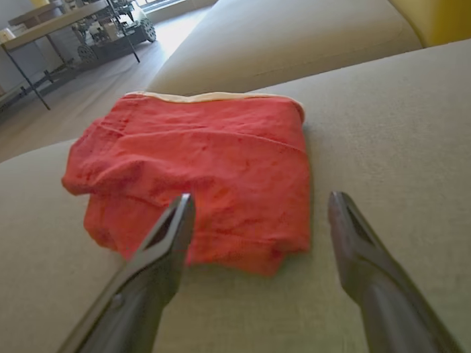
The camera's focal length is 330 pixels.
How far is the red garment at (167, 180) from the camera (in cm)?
21.6
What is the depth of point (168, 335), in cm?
18.6
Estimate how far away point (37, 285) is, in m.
0.250
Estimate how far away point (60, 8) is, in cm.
281.2
